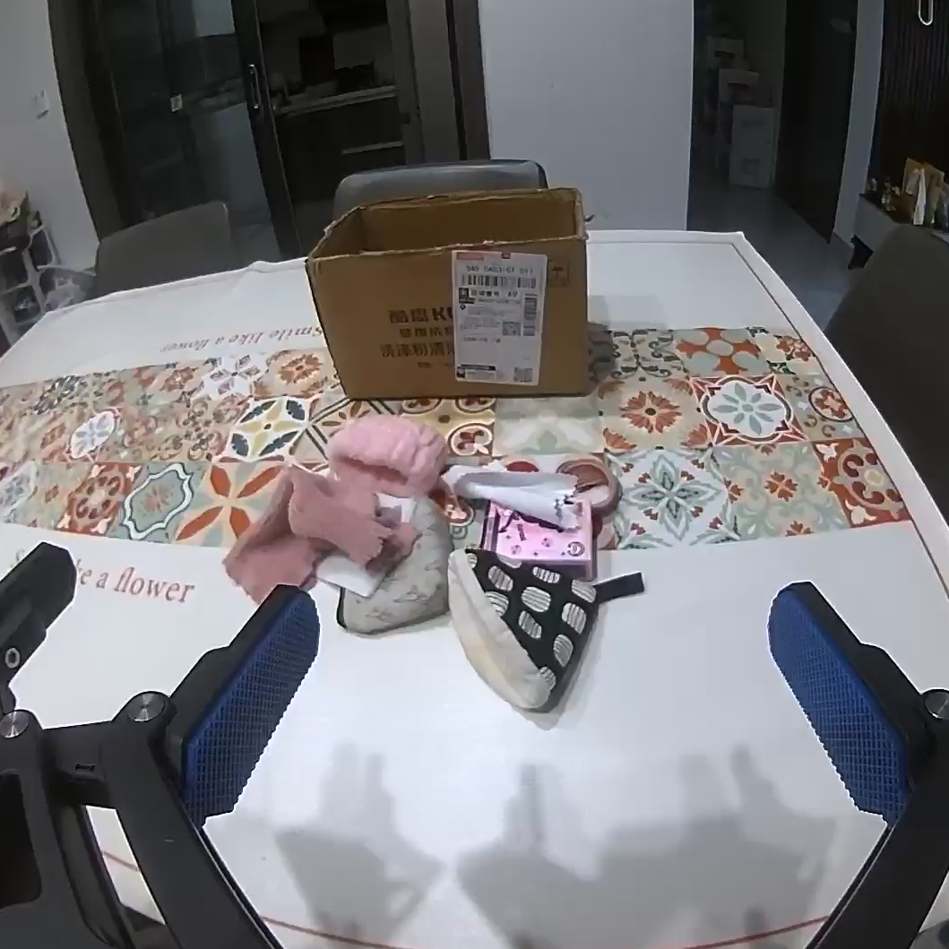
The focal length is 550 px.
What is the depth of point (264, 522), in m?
0.35
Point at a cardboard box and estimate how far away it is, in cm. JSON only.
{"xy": [397, 321], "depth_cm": 44.6}
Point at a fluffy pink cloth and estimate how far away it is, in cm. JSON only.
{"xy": [317, 514], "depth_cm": 33.5}
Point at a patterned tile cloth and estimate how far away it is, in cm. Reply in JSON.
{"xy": [725, 434], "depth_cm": 44.8}
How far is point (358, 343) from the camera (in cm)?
46.1
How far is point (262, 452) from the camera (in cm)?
45.7
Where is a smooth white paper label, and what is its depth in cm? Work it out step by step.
Position in the image: (496, 288)
Endpoints: (453, 315), (543, 319)
Size in the image = √((543 - 453)² + (319 - 315)²) = 90 px
Real size ≈ 7.3 cm
Depth = focal length × real size / size in the image = 550 × 7.3 / 90 = 44.6 cm
